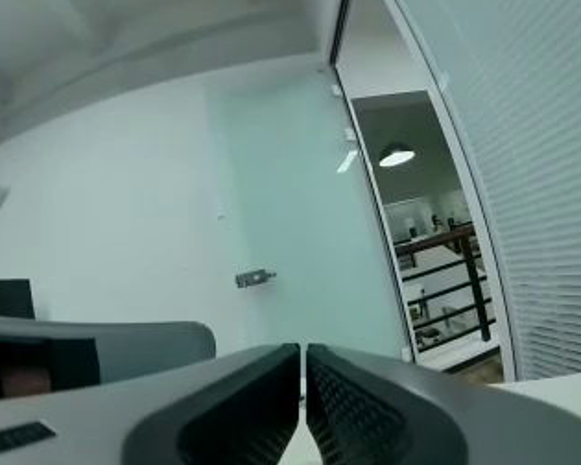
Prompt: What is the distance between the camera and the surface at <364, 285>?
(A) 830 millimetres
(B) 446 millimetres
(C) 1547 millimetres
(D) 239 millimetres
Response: (C) 1547 millimetres

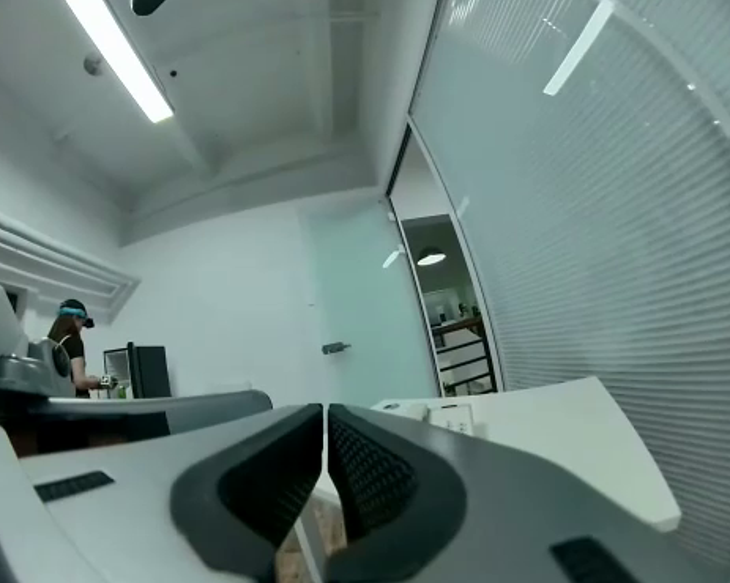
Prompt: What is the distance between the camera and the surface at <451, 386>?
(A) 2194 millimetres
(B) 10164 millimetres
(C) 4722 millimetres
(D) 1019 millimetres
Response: (A) 2194 millimetres

